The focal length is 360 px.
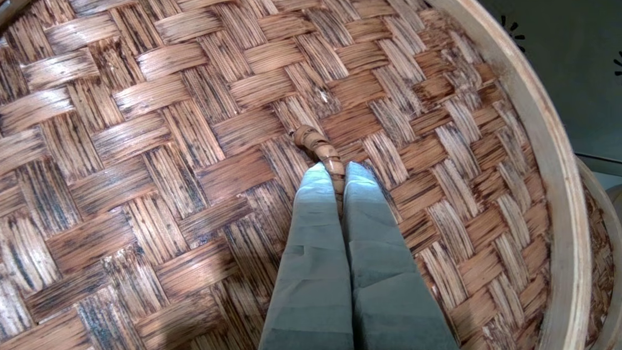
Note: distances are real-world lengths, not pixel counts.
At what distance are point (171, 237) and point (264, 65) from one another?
0.293 feet

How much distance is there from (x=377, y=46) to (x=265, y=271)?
0.129 meters

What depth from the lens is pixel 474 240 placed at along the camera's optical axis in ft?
0.566

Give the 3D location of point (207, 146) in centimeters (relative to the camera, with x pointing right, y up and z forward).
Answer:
(-4.4, 1.2, 15.1)

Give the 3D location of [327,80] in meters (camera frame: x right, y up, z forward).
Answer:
(0.008, 0.047, 0.179)

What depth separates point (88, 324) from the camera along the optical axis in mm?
122

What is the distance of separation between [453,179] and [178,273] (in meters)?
0.135

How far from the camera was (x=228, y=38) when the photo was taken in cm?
16.6

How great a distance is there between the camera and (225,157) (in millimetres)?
152

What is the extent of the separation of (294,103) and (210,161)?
4.9 centimetres

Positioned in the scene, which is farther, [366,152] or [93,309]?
[366,152]

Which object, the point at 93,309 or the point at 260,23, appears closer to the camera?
the point at 93,309

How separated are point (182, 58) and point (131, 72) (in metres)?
0.023

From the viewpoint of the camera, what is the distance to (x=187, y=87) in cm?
15.3

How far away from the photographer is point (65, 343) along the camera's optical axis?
0.119 m

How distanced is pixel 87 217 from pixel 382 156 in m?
0.127

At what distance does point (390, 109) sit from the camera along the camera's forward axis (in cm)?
18.4

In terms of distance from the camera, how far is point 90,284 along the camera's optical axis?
0.125 m

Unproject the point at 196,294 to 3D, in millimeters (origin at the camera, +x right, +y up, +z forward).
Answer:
(-44, -46, 135)

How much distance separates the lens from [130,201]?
13.5 cm
